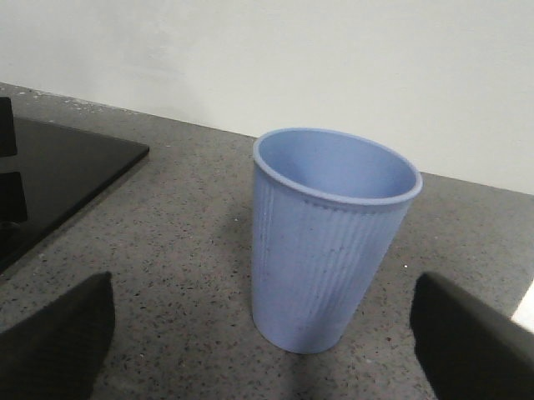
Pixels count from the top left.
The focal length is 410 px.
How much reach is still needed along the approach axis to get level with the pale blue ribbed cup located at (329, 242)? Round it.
Estimated 5 centimeters.

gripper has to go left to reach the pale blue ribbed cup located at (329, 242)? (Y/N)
N.

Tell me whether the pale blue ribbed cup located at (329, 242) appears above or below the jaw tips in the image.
In the image, the pale blue ribbed cup located at (329, 242) is above the jaw tips.

